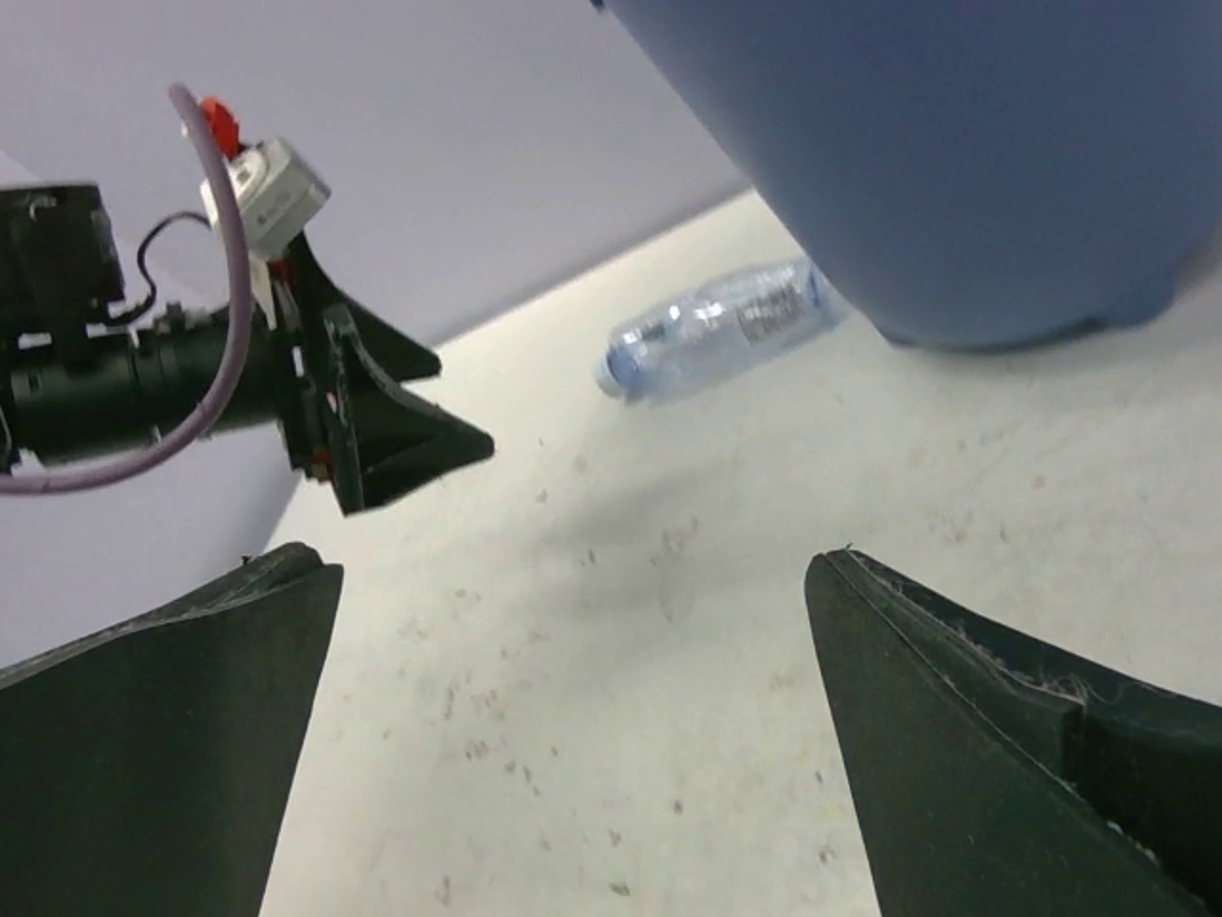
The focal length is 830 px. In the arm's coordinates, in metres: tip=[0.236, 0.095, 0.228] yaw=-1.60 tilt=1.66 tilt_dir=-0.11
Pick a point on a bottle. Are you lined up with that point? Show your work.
Bottle: at (718, 329)
Spot straight below the gripper: (1027, 908)
Gap right in the picture ~ -0.056 m
Gap up in the picture ~ 0.366 m
Picture right, in the arm's axes = (cos(yaw), sin(yaw)) = (cos(-1.60), sin(-1.60)) = (-0.029, -1.000)
Picture up, in the arm's axes = (-sin(yaw), cos(yaw)) = (1.000, -0.029)
Move = gap right * picture right + gap up * picture up = -0.056 * (-0.029, -1.000) + 0.366 * (1.000, -0.029) = (0.368, 0.045) m
Target = tip + move = (0.236, 0.095) + (0.368, 0.045) = (0.604, 0.140) m
Length of the move = sqrt(0.368**2 + 0.045**2) = 0.371 m
Lined up (within 0.02 m)? 0.371 >= 0.02, so no
